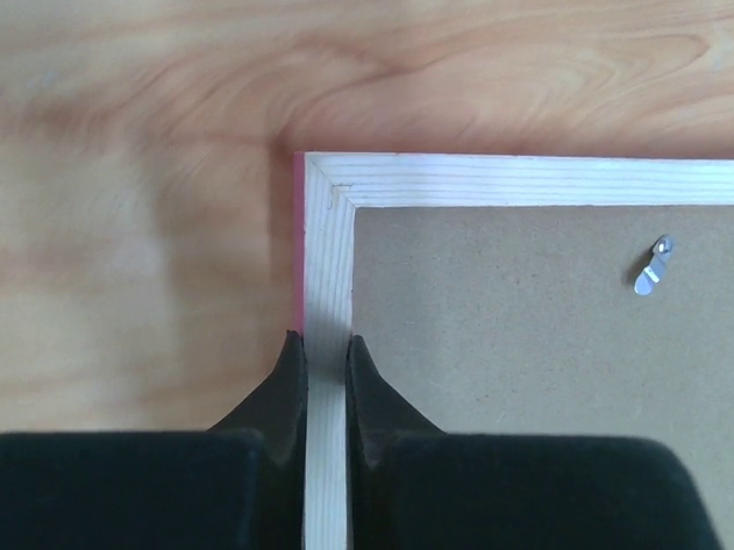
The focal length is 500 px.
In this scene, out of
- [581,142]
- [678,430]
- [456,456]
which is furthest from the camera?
[678,430]

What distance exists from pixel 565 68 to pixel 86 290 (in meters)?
0.16

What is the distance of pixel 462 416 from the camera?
17.8cm

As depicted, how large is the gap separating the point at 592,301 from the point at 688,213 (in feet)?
0.15

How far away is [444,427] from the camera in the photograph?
0.18 meters

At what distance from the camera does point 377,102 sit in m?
0.15

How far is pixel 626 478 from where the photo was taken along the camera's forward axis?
0.03 m

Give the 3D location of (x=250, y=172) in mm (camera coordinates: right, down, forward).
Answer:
(-34, -30, 143)

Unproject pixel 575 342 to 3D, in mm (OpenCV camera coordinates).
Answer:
(74, 24, 184)

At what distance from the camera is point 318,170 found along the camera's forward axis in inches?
5.60

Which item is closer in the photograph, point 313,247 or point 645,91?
point 313,247

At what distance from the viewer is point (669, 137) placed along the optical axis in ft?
0.59

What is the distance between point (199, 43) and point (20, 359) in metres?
0.10

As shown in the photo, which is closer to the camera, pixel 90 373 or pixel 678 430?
pixel 90 373

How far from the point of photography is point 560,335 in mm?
182

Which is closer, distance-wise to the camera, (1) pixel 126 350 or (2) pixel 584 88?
(1) pixel 126 350

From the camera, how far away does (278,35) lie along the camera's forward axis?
137mm

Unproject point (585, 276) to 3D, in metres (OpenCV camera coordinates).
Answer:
(0.076, 0.000, 0.180)

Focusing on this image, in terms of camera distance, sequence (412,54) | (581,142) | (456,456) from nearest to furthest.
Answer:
(456,456) → (412,54) → (581,142)

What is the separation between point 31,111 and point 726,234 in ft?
0.76

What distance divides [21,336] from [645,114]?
20.9 cm

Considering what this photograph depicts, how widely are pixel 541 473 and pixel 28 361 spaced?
0.15 m

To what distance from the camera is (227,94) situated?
0.449ft
